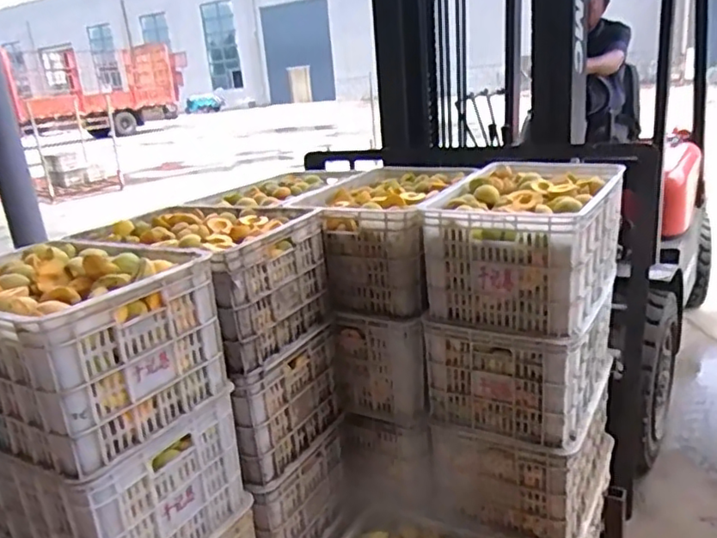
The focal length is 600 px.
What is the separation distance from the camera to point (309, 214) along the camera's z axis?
4.401 feet

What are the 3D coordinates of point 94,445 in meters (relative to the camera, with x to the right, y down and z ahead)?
(-0.403, 0.270, 0.915)

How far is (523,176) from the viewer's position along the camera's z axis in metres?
1.486

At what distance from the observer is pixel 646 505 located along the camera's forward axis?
1953 millimetres

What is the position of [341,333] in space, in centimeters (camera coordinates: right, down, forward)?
(-4.1, 15.9, 146.6)

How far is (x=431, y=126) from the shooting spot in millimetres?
2243

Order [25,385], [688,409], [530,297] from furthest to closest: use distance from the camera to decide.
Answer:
[688,409]
[530,297]
[25,385]

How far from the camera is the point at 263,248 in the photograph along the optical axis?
3.954 ft

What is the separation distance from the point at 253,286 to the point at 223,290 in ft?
0.231

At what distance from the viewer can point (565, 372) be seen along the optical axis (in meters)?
1.215

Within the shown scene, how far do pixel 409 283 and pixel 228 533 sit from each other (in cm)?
64.6

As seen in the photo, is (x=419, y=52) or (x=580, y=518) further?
(x=419, y=52)

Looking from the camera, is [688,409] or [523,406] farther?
[688,409]

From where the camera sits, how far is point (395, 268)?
137.1 cm

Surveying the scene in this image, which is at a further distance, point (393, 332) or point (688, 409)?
point (688, 409)

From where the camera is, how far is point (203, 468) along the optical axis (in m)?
1.116

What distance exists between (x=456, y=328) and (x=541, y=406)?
0.242 meters

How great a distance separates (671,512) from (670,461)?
23.7 cm

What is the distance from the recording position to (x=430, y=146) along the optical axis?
2288mm

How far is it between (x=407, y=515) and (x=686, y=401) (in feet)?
5.095

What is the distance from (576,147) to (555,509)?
1091 mm

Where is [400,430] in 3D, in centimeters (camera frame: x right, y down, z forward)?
(10.4, 40.0, 148.6)

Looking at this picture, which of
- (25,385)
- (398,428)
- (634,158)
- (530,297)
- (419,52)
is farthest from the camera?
(419,52)
